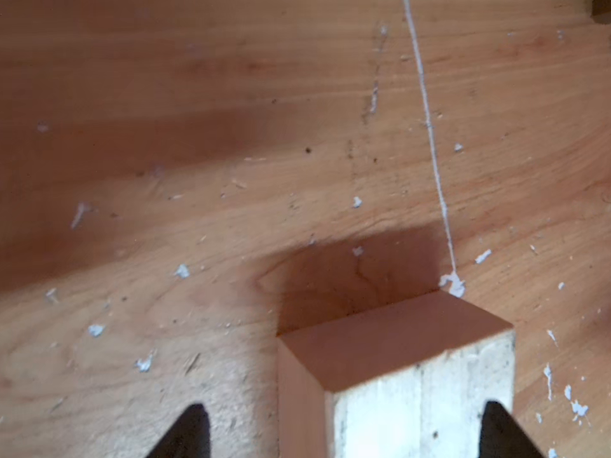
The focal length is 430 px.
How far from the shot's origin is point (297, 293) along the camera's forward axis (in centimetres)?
16.0

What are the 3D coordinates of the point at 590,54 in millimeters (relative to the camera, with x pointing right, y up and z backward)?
(153, 87, -208)

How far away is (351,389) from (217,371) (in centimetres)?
4.8

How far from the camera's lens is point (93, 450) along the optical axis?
140 millimetres

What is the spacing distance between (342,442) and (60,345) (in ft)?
0.276

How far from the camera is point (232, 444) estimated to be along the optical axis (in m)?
0.160

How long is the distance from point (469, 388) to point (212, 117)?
0.402 ft

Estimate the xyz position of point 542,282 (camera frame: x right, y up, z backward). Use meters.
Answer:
(0.128, -0.027, -0.223)

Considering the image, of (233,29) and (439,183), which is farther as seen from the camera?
(439,183)

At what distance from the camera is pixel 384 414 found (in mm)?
137

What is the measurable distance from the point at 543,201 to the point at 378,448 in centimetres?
14.7

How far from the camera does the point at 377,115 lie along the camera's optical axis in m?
0.159

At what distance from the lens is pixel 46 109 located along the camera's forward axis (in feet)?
0.381

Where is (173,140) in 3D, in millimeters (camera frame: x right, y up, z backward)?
(-39, 25, -131)

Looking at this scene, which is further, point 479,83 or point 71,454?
point 479,83

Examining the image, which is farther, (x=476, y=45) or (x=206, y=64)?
(x=476, y=45)

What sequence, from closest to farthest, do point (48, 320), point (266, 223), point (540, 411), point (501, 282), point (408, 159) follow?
1. point (48, 320)
2. point (266, 223)
3. point (408, 159)
4. point (501, 282)
5. point (540, 411)

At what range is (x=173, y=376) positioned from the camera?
14.6 centimetres

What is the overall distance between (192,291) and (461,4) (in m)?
0.148

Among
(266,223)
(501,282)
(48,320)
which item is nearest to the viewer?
(48,320)

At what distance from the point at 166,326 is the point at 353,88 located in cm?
9.8

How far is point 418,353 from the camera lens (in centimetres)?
14.5

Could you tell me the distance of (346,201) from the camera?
161 millimetres
